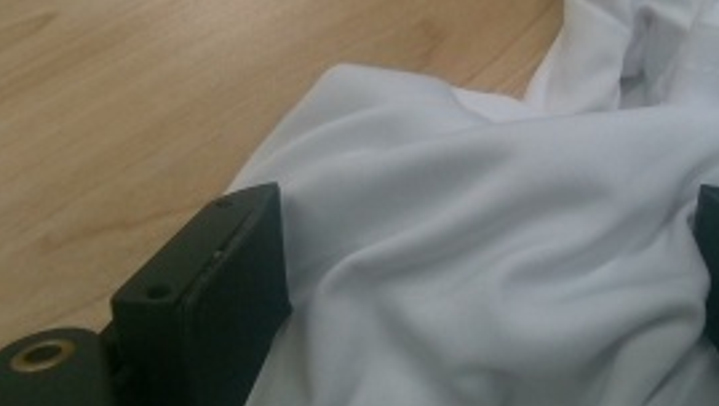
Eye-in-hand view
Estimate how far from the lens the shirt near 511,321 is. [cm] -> I'd estimate 8.2 centimeters.
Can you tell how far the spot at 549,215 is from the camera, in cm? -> The camera is 8.7 centimeters from the spot at 549,215.
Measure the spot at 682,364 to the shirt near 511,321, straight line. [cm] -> About 2.7 centimeters, straight-line.
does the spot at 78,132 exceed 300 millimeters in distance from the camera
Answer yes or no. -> no
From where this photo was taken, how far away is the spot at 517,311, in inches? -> Somewhere near 3.2 inches.
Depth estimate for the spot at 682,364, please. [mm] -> About 82 millimeters.
